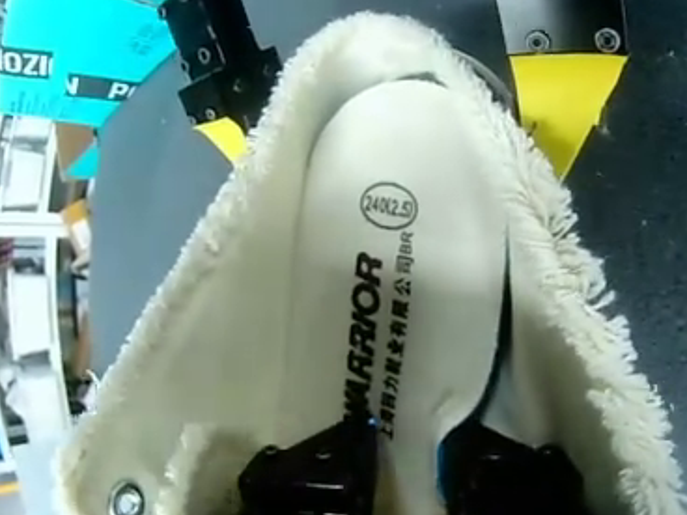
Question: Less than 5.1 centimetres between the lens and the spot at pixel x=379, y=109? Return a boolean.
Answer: false

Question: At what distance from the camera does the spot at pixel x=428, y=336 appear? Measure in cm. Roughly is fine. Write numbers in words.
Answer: nine centimetres

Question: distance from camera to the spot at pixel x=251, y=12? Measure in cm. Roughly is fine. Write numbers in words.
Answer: twenty centimetres

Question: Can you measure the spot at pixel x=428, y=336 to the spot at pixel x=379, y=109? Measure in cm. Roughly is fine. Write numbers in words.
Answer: six centimetres

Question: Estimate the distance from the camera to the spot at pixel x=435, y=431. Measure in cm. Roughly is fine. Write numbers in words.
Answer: nine centimetres

